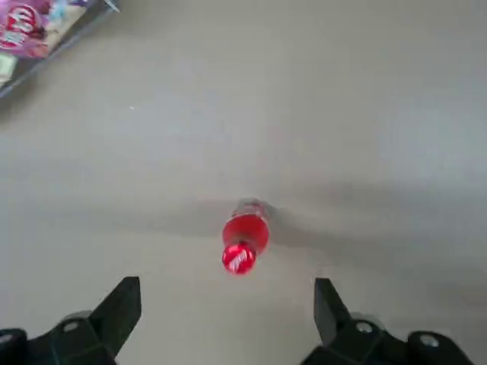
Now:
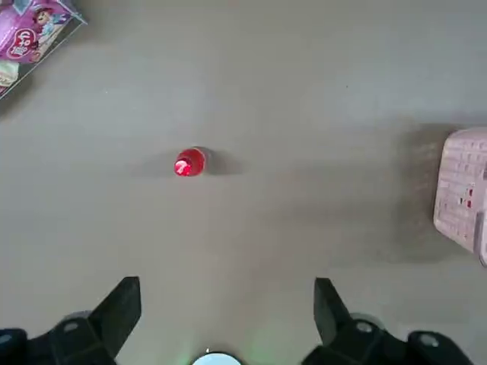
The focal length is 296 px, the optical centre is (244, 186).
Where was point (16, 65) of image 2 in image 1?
[10, 58]
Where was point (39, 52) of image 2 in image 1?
[47, 43]
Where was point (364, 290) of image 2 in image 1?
out of view
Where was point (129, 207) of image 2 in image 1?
[141, 273]
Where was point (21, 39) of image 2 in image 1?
[17, 21]
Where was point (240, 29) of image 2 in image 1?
[337, 34]
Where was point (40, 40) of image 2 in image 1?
[48, 27]
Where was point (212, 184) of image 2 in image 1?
[265, 256]
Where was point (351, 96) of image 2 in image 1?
out of view
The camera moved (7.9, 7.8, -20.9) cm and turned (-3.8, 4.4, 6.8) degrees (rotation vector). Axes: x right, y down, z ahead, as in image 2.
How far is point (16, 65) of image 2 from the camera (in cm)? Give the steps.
Same point in image 1: (10, 58)
Lens distortion: small
Without the rotation = (10, 58) rotated by (3.8, -4.4, -6.8) degrees = (-54, 57)
Disparity in x = -54 - 16 = -70 px
Pixels from centre = -54 - 244 = -298 px
Depth = (focal length * move right - pixels from centre * move ahead) / disparity = (296 * 7.9 - (-298) * (-20.9)) / (-70) = (2338.4 - 6228.2) / (-70) = -3889.8 / (-70) = 55.6 cm
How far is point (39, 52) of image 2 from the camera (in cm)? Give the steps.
Same point in image 1: (47, 43)
Lens distortion: small
Without the rotation = (47, 43) rotated by (3.8, -4.4, -6.8) degrees = (-14, 37)
Disparity in x = -14 - 39 = -53 px
Pixels from centre = -14 - 244 = -258 px
Depth = (focal length * move right - pixels from centre * move ahead) / disparity = (296 * 7.9 - (-258) * (-20.9)) / (-53) = (2338.4 - 5392.2) / (-53) = -3053.8 / (-53) = 57.6 cm
